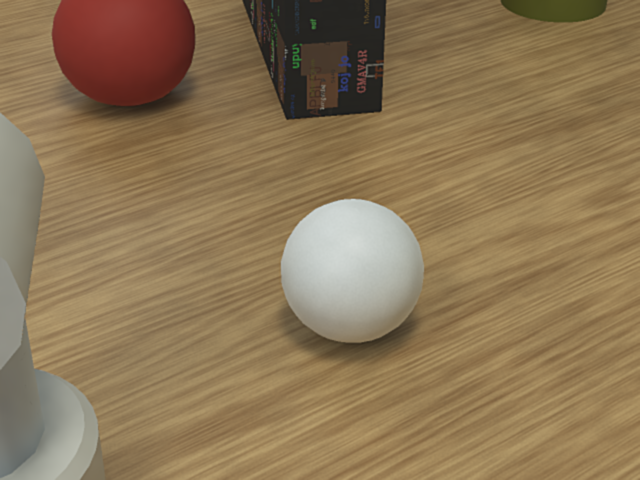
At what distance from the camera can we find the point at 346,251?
1.342 ft

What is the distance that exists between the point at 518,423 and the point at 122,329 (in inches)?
6.44

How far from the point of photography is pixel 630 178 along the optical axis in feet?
1.825

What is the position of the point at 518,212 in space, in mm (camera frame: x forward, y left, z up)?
(528, -95, 13)

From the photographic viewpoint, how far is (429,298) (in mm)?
469

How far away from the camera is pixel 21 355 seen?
0.323 m

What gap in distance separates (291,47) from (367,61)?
0.043 metres

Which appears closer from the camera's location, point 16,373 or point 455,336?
point 16,373

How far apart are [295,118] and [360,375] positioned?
0.719 ft

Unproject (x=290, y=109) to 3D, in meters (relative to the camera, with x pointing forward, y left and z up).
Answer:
(0.604, 0.016, 0.072)

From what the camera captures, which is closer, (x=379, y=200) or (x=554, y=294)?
(x=554, y=294)

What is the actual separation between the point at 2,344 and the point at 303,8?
330mm

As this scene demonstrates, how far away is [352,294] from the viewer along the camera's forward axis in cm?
40.9

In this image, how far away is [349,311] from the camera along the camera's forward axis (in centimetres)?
41.2

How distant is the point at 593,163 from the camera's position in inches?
22.40

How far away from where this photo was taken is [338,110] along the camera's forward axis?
0.610 metres

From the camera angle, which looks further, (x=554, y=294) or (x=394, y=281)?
(x=554, y=294)
